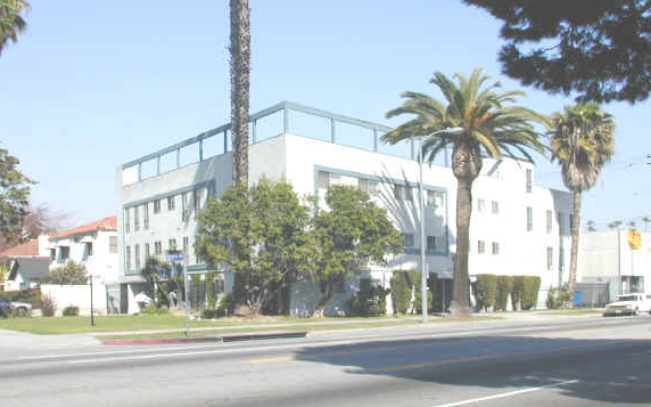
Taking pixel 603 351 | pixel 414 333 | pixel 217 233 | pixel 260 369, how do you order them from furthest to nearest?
1. pixel 217 233
2. pixel 414 333
3. pixel 603 351
4. pixel 260 369

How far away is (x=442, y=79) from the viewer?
36059 millimetres

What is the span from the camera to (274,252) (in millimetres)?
34478

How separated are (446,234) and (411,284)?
7.25 meters

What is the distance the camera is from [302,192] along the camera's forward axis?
38646 millimetres

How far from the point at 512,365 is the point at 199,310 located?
30.3 m

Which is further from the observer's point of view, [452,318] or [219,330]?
[452,318]

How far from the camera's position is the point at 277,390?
10611 millimetres

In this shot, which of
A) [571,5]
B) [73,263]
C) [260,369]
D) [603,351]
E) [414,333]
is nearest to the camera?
[571,5]

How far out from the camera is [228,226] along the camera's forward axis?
113 ft

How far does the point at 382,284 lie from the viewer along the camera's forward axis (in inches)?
1654

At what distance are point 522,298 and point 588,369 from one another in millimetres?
37064

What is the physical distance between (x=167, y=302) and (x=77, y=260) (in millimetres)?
18905

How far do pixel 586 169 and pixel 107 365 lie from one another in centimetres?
4291

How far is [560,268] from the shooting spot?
55993 mm

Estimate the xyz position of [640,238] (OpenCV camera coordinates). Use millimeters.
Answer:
(26619, 2985, 60384)

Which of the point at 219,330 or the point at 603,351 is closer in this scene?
the point at 603,351

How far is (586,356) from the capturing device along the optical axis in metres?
15.3

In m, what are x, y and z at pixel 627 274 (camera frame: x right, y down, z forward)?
(25.00, 5.84, 59.06)

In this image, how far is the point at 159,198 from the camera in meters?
49.4

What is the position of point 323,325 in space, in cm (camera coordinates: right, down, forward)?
(-7, 517, 3019)

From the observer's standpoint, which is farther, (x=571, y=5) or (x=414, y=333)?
(x=414, y=333)

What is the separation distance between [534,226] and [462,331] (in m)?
30.5
